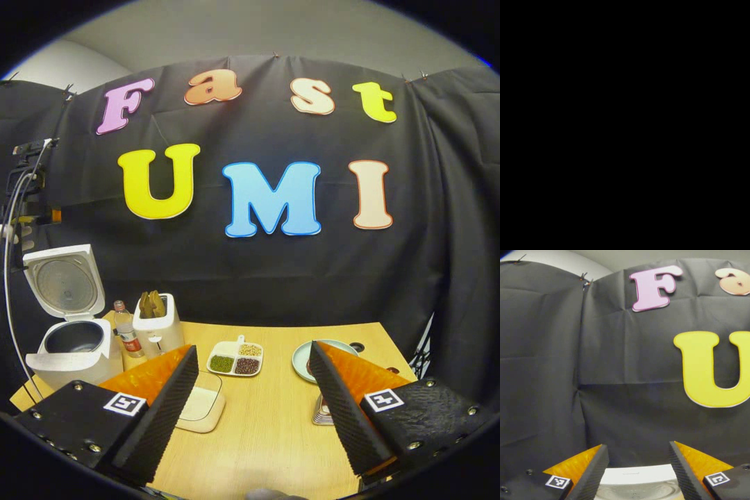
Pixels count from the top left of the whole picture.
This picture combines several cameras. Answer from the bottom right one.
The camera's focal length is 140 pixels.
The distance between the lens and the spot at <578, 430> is 69.6 cm.
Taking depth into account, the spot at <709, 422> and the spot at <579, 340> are 81.9 cm apart.
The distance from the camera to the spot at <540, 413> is 55.7 cm.
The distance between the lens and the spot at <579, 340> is 77.8 cm.
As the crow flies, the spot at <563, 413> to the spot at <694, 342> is 71.4 cm.
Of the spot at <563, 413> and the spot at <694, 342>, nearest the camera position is the spot at <694, 342>.
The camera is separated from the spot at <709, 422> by 44.5 cm.
